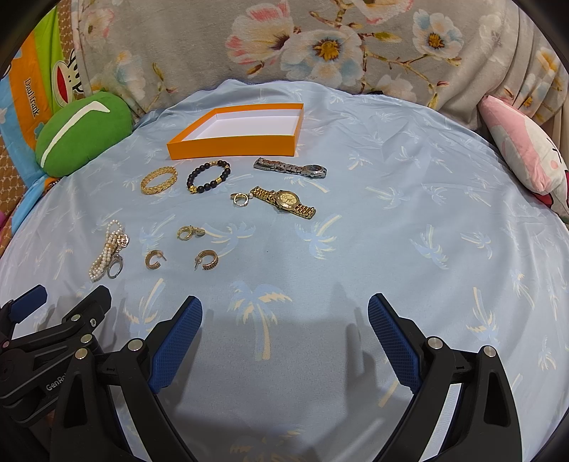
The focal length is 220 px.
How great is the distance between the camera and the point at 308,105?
430 millimetres

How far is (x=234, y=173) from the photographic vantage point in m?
0.266

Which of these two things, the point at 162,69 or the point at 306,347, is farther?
the point at 162,69

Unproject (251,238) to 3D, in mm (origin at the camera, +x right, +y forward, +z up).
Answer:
(-29, 185, 1)

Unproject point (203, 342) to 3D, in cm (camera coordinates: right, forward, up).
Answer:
(-5.2, 12.3, -6.6)

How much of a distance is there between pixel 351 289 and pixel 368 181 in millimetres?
154

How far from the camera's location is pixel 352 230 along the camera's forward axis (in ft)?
0.620

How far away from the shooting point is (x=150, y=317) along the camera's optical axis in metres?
0.132

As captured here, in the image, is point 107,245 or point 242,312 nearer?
point 242,312

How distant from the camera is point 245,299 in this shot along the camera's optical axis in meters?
0.145

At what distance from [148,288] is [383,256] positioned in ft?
0.632

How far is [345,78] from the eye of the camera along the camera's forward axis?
46.7 centimetres

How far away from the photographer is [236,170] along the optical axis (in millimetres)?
270

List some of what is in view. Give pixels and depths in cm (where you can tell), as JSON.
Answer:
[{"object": "gold bangle", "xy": [158, 180]}, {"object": "empty orange box", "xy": [231, 145], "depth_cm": 28.8}, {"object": "silver ring", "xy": [116, 268]}, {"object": "gold watch", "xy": [286, 201], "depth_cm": 20.8}, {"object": "pink plush pillow", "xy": [526, 156]}, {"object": "black bead bracelet", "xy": [209, 177]}]

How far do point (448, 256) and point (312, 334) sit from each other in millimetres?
145

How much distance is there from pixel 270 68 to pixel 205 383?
2.115 feet

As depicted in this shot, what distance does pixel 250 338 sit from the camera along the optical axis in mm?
126

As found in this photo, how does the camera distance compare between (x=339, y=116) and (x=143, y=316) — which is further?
(x=339, y=116)
